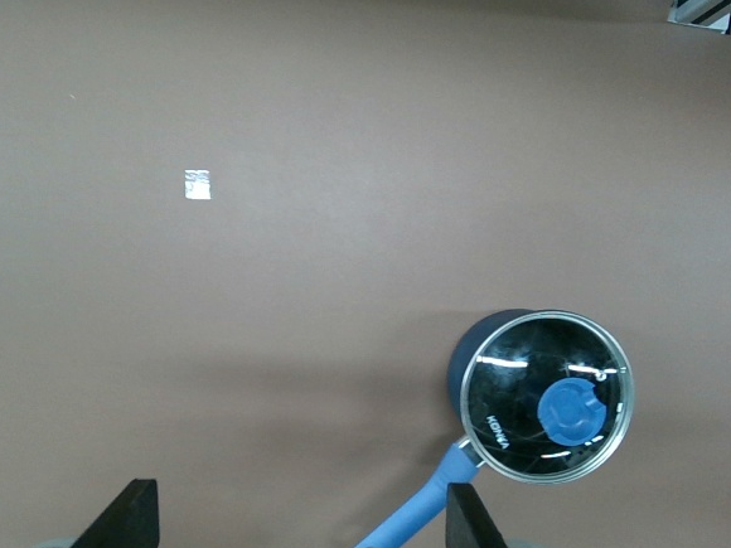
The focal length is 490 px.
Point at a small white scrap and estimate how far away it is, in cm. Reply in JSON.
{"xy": [198, 180], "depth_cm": 52.7}
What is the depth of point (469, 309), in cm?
54.9
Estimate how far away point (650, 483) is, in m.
0.573
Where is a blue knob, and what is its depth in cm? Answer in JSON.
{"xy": [571, 413], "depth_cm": 43.1}
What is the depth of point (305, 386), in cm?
55.0
